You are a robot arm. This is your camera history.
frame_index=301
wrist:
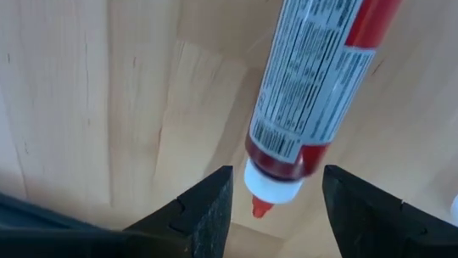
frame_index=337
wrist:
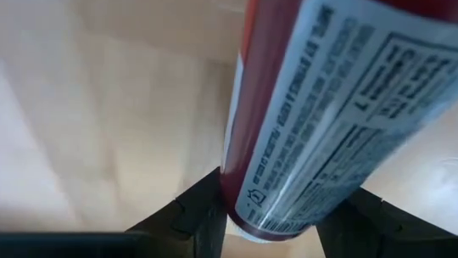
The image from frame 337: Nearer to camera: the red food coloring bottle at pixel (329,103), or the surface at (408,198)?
the red food coloring bottle at pixel (329,103)
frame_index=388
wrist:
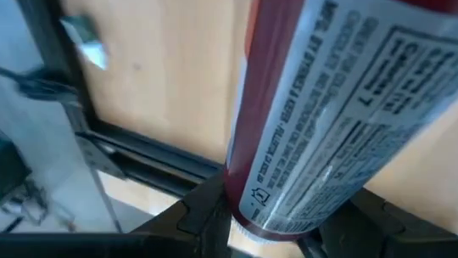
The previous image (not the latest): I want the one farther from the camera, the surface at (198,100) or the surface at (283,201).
the surface at (198,100)
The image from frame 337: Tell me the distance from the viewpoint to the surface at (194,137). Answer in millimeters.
109 millimetres
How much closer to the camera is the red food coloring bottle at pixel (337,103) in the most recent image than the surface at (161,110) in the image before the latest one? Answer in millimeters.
57 millimetres
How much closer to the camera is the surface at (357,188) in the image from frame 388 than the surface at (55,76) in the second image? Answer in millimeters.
34 millimetres
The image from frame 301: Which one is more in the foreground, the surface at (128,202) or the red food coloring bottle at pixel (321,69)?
the red food coloring bottle at pixel (321,69)
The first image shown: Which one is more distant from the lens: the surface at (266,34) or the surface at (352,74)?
the surface at (266,34)
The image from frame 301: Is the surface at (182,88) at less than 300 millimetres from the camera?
yes
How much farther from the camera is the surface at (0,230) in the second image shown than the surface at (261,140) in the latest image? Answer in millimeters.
145 millimetres
